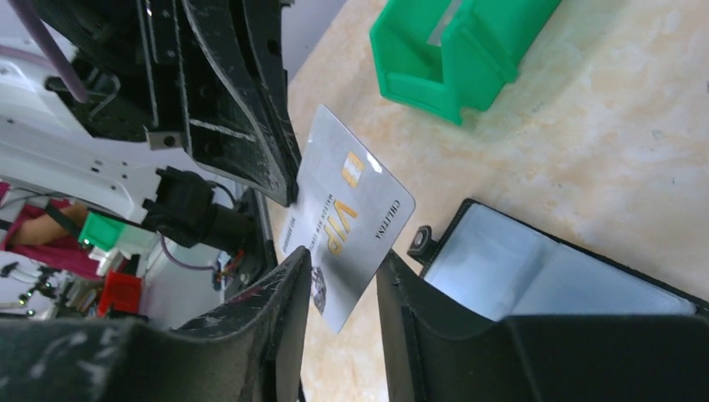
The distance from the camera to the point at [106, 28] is 220mm.
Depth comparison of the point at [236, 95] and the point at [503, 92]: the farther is the point at [503, 92].
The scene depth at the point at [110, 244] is 1007mm.
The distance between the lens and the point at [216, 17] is 166mm.
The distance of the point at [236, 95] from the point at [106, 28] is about 130mm.
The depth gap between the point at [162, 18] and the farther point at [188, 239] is 308mm.
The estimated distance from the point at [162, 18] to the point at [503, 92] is 245mm.
